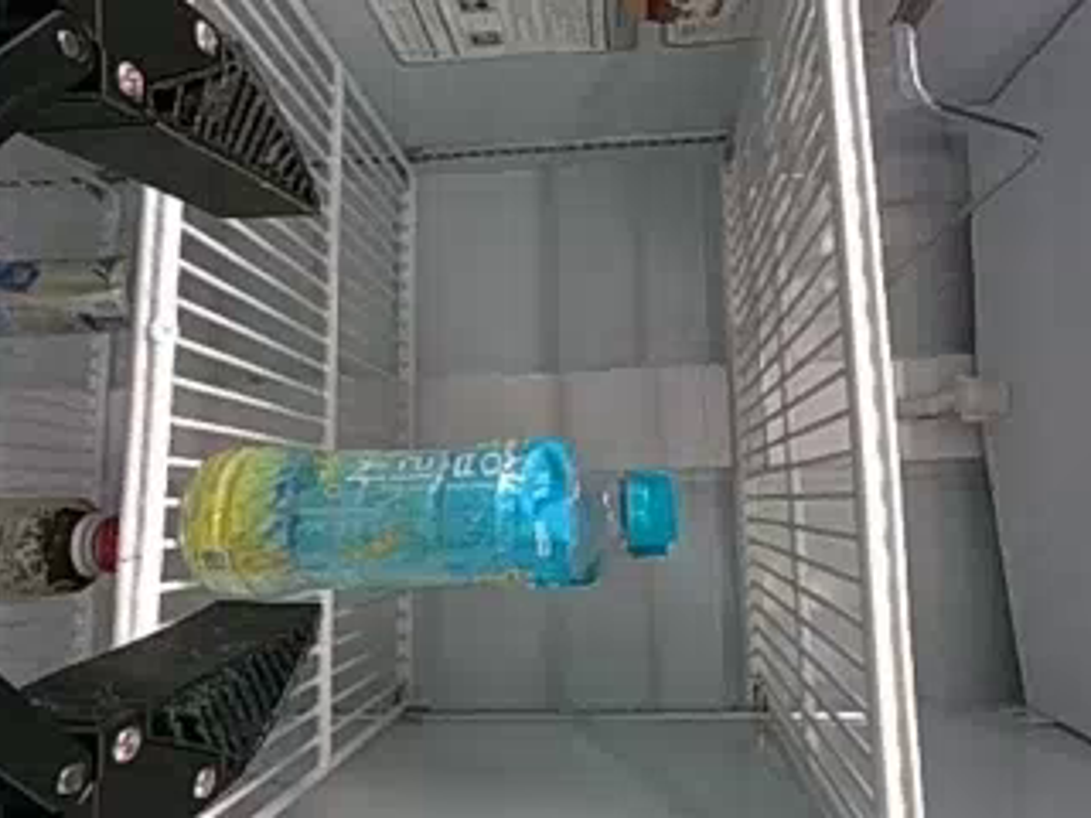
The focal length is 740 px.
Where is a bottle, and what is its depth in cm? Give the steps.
Position in the image: (39, 543)
Edge pixels: (39, 499), (39, 594)
Size in pixels = 594 - 499 = 95 px
Actual size ~ 6.3 cm
Depth = focal length * actual size / size in pixels = 740 * 6.3 / 95 = 49.1 cm
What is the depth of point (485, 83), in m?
0.54
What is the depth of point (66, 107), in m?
0.12
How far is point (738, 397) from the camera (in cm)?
60.0
